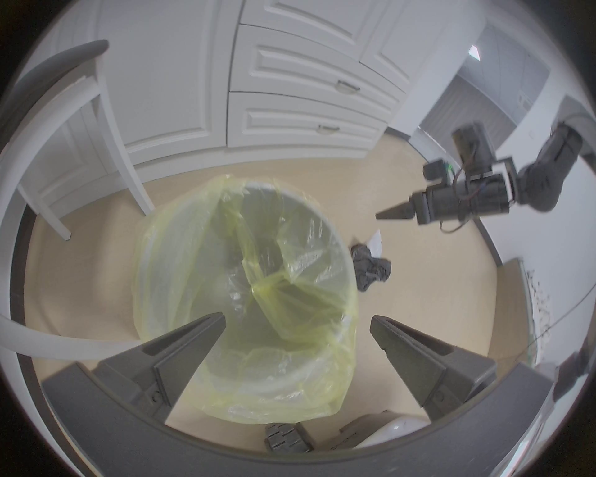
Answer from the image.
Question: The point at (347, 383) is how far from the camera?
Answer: 13.0 centimetres

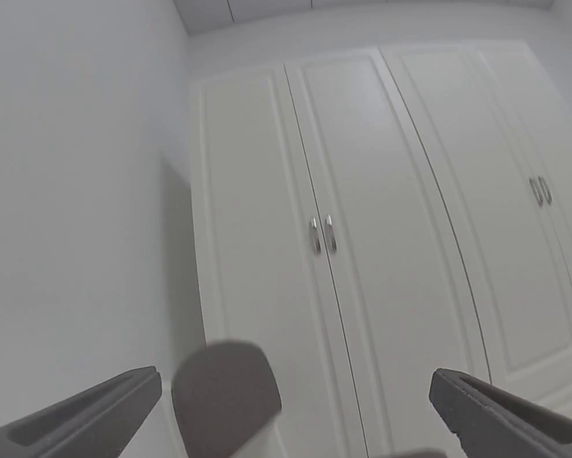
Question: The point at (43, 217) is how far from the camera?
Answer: 57.6 centimetres

